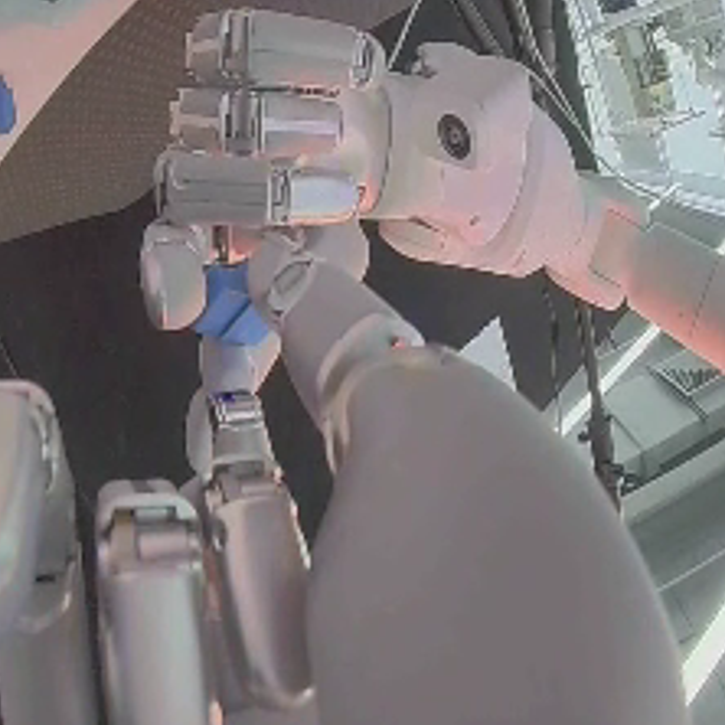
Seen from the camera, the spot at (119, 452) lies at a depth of 35.3 in.
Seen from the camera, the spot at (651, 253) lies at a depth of 15.8 in.
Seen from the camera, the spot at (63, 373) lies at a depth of 32.5 in.
